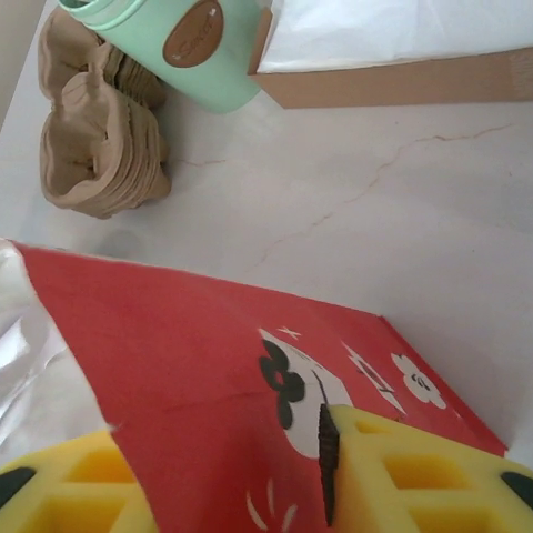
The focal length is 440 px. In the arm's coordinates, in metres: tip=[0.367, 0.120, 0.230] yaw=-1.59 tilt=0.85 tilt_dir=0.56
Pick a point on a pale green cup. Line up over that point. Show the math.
Pale green cup: pixel (202, 58)
Where the gripper would land: (265, 422)
Gap right in the image ≈ -0.150 m
Gap up in the image ≈ 0.249 m
Image right, in the arm's axes = (cos(yaw), sin(yaw)) = (cos(-1.59), sin(-1.59)) = (-0.019, -1.000)
Image up, in the arm's axes = (-sin(yaw), cos(yaw)) = (1.000, -0.019)
Move = gap right · image right + gap up · image up = -0.150 · (-0.019, -1.000) + 0.249 · (1.000, -0.019) = (0.252, 0.145) m
Goal = tip + move = (0.367, 0.120) + (0.252, 0.145) = (0.619, 0.265) m
Distance to move = √(0.252² + 0.145²) = 0.291 m
Lined up already (within 0.02 m)? 0.291 ≥ 0.02, so no
